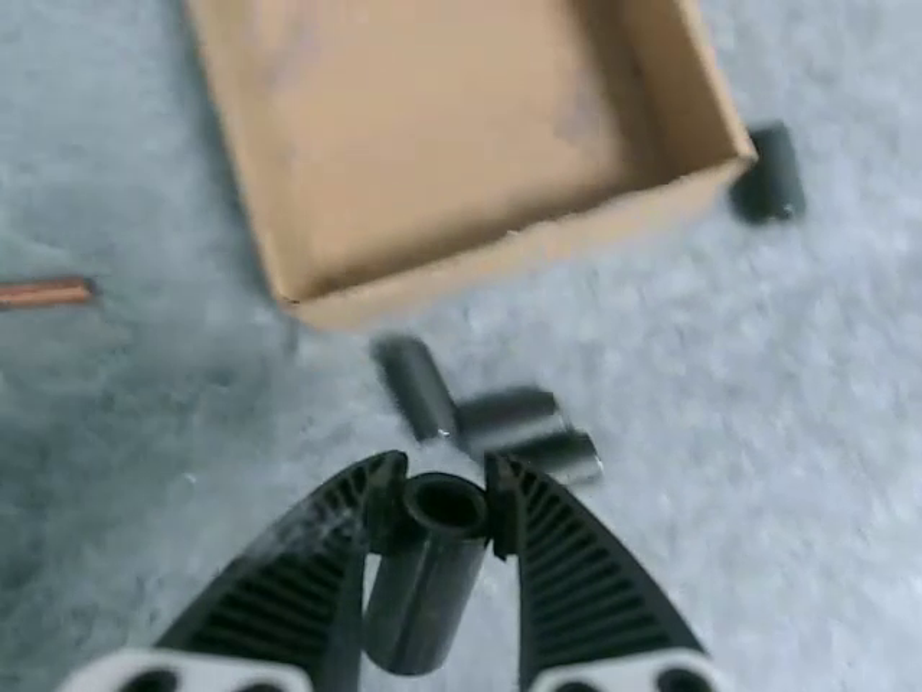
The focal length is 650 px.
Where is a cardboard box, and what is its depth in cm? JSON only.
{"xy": [408, 136], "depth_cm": 26.1}
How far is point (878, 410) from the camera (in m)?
0.236
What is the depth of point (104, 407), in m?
0.250
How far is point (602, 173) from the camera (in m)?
0.254
